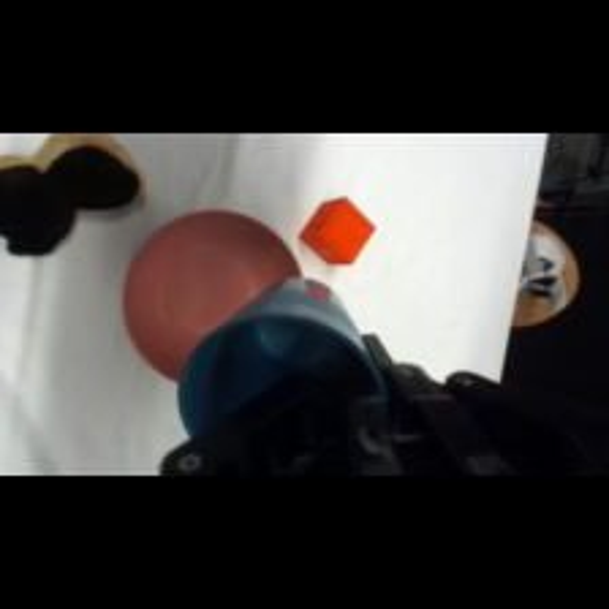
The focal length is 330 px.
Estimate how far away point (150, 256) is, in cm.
30.6
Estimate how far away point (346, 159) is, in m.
0.424
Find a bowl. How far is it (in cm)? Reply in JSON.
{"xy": [191, 292], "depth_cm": 35.9}
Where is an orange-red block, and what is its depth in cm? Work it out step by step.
Pixel: (335, 229)
Endpoints: (317, 214), (360, 251)
Apparent size = √((360 - 317)² + (251 - 214)²) = 57 px
Physical size ≈ 6.7 cm
Distance = focal length × physical size / apparent size = 330 × 6.7 / 57 = 38.8 cm
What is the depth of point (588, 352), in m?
1.051
